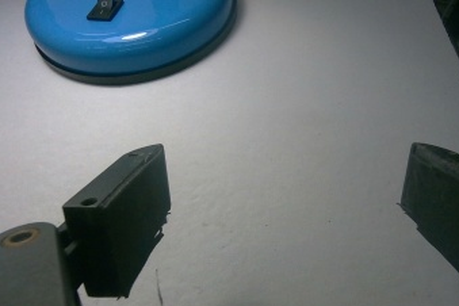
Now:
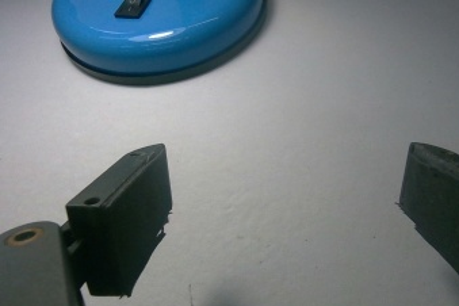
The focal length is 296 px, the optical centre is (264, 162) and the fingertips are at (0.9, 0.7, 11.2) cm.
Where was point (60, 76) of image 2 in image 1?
[33, 76]
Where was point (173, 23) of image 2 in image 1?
[146, 25]
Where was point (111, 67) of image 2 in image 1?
[85, 67]
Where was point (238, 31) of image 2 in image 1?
[209, 32]
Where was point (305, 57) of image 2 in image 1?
[271, 57]
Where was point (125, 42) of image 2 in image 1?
[98, 43]
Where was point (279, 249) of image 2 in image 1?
[241, 234]
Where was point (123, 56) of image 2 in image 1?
[96, 57]
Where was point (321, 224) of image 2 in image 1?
[281, 210]
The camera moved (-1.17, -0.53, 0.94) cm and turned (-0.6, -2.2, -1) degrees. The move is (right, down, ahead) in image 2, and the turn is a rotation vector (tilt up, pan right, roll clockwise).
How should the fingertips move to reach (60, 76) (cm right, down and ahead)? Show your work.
In image 1: (33, 76)
Lens distortion: small
Without the rotation = (33, 76) rotated by (0.6, 2.2, 1) degrees = (52, 71)
Parallax in x = 52 - 60 = -8 px, too small to triangulate
Estimated depth ~ 18.3 cm
Right of the camera ~ -12.8 cm
Down from the camera ~ -5.4 cm
From the fingertips = (right, down, depth) - fingertips = (-12.8, -5.4, 18.3) - (0.9, 0.7, 11.2) = (-13.7, -6.1, 7.1) cm
Is that point where the fingertips would close? no
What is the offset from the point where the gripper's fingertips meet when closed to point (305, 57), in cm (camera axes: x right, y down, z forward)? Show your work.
In image 1: (271, 57)
Lens distortion: small
Without the rotation = (271, 57) rotated by (0.6, 2.2, 1) degrees = (284, 54)
Parallax in x = 284 - 305 = -21 px
Pixels from centre = 284 - 264 = 20 px
Depth = (focal length * move right - pixels from centre * move ahead) / parallax = (296 * (-1.17) - 20 * 0.94) / (-21) = (-346.32 - 18.8) / (-21) = -365.12 / (-21) = 17.4 cm
Right of the camera = (x - centre x) * depth / focal length = (305 - 264) * 17.4 / 296 = 2.4 cm
Down from the camera = (y - centre y) * depth / focal length = (57 - 162) * 17.4 / 296 = -6.2 cm
From the fingertips = (right, down, depth) - fingertips = (2.4, -6.2, 17.4) - (0.9, 0.7, 11.2) = (1.5, -6.9, 6.2) cm
Is that point where the fingertips would close? no
